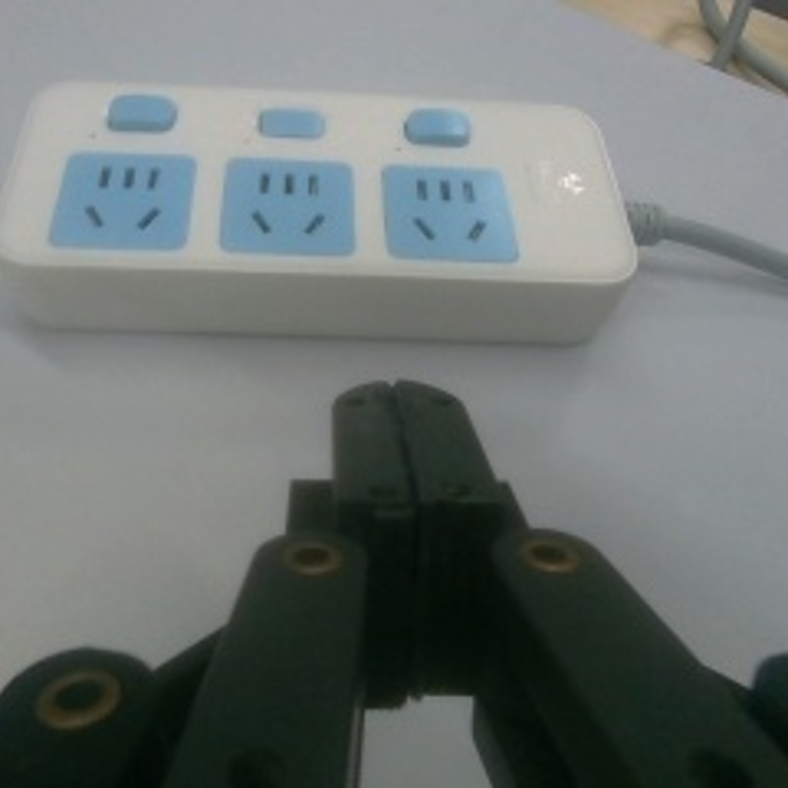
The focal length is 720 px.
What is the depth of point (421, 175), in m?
0.20
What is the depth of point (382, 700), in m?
0.08
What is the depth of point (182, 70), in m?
0.26
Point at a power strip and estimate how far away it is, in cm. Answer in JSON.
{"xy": [313, 215], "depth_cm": 18.6}
